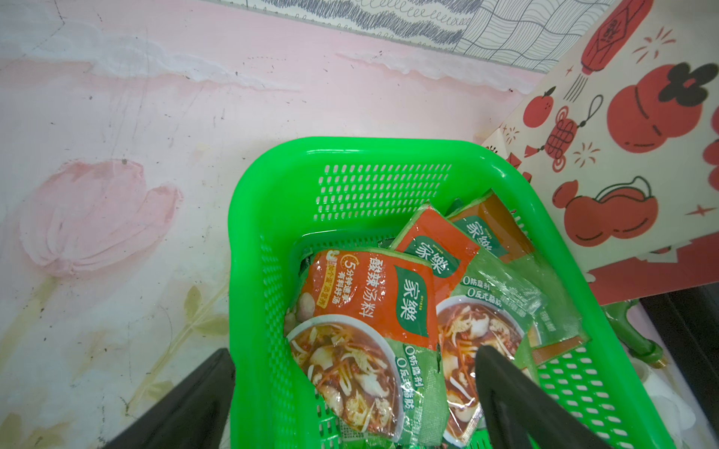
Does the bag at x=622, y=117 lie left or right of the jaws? right
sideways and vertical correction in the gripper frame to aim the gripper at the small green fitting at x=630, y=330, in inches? right by 13.0, down by 6.3
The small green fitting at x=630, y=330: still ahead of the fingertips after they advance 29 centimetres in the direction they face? no
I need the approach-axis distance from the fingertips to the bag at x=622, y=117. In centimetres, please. 14.5
